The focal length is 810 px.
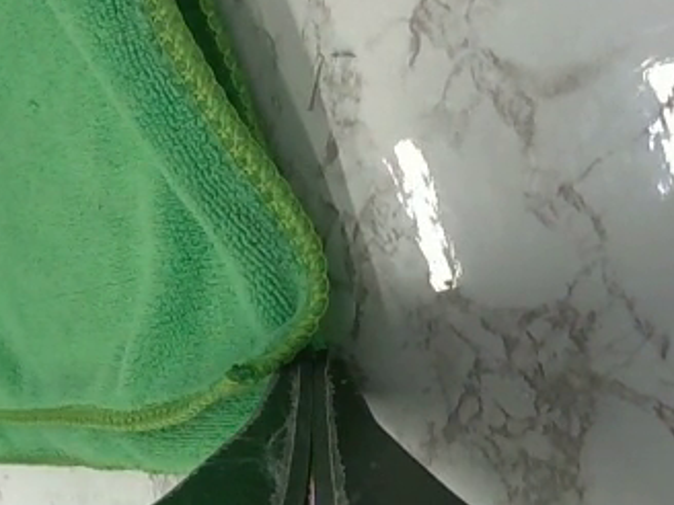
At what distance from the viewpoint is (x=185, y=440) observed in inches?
6.92

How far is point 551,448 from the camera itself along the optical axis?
0.123m

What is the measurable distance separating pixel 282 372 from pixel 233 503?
55mm

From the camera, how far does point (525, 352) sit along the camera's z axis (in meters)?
0.121

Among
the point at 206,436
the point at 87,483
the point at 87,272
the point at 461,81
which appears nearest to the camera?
the point at 461,81

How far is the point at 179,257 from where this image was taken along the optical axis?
0.159 m

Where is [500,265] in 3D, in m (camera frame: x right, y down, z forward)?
(0.024, 0.002, 0.120)

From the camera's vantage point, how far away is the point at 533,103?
0.108 meters

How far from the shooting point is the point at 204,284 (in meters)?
0.157

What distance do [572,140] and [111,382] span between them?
0.126m

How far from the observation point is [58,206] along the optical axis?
7.61 inches

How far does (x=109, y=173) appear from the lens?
0.173 m

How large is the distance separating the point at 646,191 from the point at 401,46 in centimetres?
4.2

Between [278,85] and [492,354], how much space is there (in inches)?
2.32

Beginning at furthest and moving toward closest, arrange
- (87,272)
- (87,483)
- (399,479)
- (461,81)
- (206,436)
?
(87,483) > (87,272) > (206,436) > (461,81) > (399,479)

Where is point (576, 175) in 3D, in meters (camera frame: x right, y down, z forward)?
(0.032, -0.010, 0.107)

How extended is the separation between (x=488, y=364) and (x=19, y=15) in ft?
0.425

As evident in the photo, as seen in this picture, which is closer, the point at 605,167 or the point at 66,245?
the point at 605,167

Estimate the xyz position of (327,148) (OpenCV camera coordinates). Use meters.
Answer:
(-0.002, -0.018, 0.137)

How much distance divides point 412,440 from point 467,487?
0.042 ft

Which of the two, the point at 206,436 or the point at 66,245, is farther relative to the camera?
the point at 66,245

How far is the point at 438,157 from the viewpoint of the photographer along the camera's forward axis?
0.399ft

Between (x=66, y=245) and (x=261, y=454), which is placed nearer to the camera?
(x=261, y=454)
